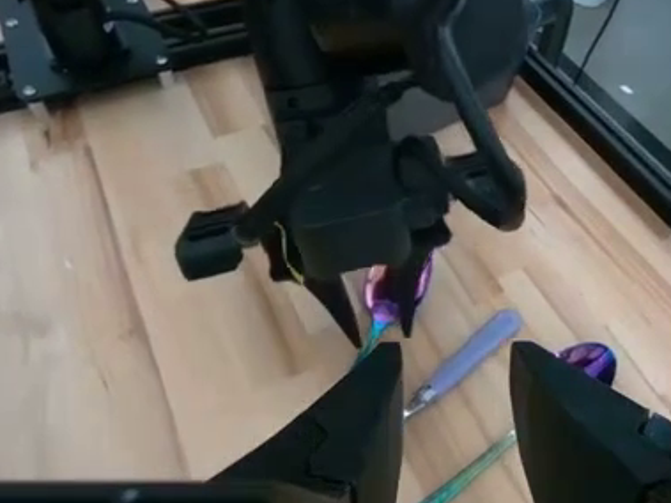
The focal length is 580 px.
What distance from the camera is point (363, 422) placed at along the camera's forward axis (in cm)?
7.1

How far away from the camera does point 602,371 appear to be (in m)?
0.33

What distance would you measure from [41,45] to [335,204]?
424 mm

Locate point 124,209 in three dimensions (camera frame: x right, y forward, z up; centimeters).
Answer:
(-15.6, 45.5, 3.1)

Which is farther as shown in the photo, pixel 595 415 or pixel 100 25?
pixel 100 25

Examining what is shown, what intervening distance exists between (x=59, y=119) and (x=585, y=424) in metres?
0.54

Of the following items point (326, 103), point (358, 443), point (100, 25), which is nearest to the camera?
point (358, 443)

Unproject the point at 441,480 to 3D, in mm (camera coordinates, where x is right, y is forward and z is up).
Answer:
(61, 320, -132)

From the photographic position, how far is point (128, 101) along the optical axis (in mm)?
531

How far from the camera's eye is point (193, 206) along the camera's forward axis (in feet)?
1.49

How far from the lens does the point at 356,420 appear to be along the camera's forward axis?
72mm

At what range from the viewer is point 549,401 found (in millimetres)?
81

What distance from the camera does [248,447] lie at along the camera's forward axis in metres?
0.34

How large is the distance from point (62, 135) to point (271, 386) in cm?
29.6

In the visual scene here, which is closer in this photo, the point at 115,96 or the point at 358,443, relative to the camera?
the point at 358,443

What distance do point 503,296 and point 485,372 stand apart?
0.06m

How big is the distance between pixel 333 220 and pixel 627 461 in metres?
0.18

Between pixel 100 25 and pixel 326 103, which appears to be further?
pixel 100 25

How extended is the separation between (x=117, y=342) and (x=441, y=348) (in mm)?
209

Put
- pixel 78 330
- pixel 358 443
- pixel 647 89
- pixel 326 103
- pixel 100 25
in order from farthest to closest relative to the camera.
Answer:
pixel 647 89 → pixel 100 25 → pixel 78 330 → pixel 326 103 → pixel 358 443

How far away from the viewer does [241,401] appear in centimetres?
35.7

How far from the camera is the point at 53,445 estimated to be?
0.35 metres

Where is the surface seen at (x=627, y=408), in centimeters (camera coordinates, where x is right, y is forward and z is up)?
(3.9, 7.2, -2.1)
